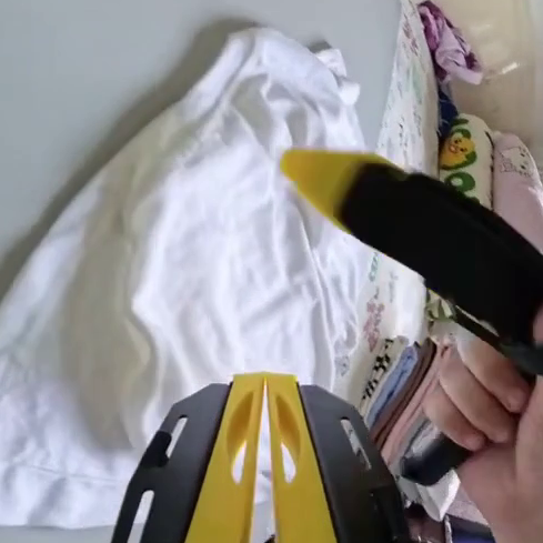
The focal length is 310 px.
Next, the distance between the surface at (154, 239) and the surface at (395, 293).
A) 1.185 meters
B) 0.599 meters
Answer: B
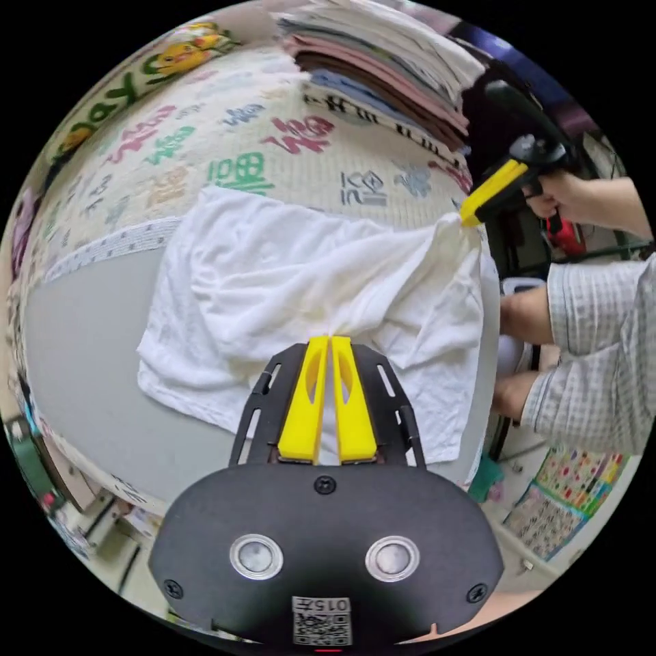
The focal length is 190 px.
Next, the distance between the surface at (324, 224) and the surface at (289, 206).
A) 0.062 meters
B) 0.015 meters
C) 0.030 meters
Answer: A
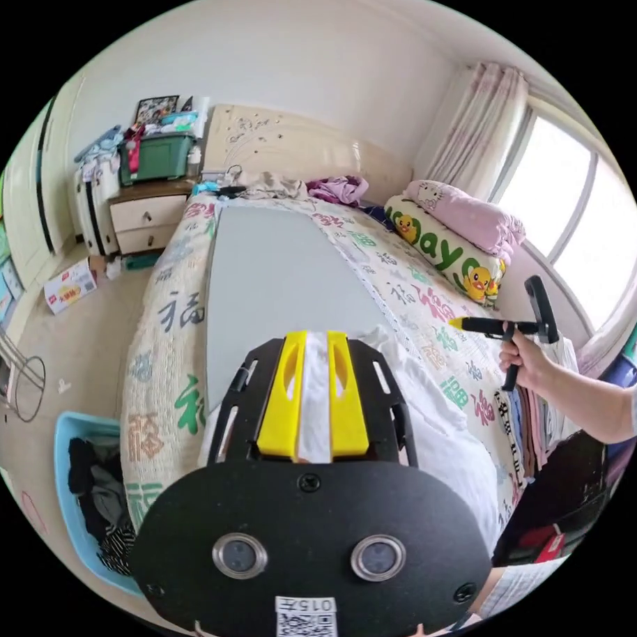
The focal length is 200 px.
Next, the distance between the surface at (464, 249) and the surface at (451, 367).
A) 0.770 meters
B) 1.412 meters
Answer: A
